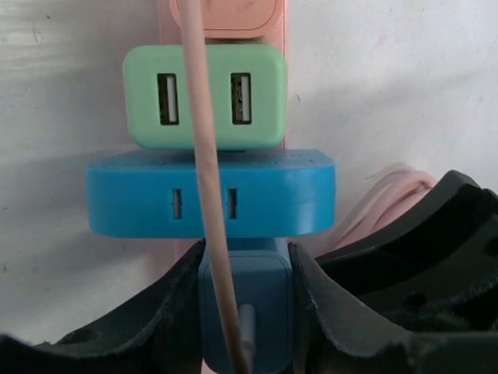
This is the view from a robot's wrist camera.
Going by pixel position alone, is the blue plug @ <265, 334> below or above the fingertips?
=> Below
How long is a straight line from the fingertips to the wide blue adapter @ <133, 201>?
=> 5.3 cm
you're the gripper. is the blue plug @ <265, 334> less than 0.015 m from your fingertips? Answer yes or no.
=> No
